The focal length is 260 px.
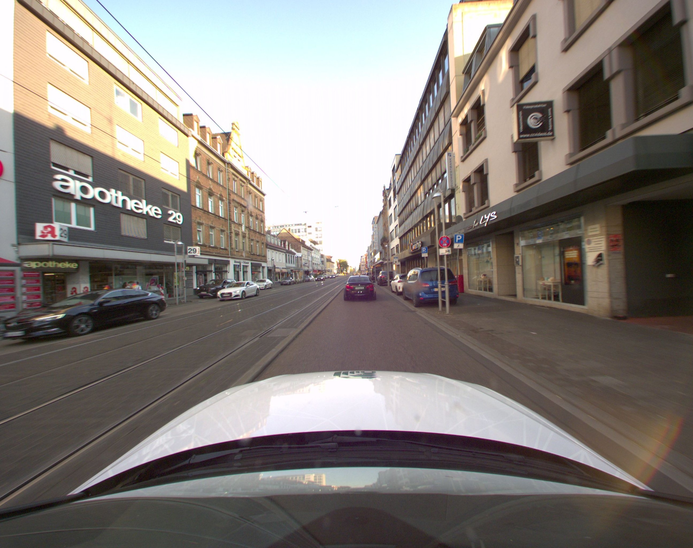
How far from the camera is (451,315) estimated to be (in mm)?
8792

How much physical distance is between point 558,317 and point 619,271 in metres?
1.87

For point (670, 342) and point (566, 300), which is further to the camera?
point (566, 300)

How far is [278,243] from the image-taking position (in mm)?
57122

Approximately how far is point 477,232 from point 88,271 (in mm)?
22293

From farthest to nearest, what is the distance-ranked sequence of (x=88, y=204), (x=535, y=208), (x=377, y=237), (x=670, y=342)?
(x=377, y=237), (x=88, y=204), (x=535, y=208), (x=670, y=342)

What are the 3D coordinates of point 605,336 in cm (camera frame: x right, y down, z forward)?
(523, 130, 533)

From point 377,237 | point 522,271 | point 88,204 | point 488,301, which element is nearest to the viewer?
point 522,271

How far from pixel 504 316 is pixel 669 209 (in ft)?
16.0

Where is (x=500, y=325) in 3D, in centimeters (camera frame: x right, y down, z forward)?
(396, 139, 689)

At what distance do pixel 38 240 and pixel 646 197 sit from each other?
2462cm

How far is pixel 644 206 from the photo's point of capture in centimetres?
688

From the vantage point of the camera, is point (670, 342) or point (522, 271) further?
point (522, 271)

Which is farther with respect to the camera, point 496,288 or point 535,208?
point 496,288

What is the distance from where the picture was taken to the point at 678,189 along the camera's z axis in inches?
235

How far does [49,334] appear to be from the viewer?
7785 mm

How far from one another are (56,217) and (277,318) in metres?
15.2

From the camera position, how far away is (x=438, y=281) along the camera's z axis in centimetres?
1004

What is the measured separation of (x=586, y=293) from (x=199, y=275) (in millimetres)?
30772

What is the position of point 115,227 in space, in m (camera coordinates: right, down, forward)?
(-16.08, -3.05, 17.69)

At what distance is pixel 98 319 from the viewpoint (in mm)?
8747

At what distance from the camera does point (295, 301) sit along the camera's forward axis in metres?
14.8

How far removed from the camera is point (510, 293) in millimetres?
12296
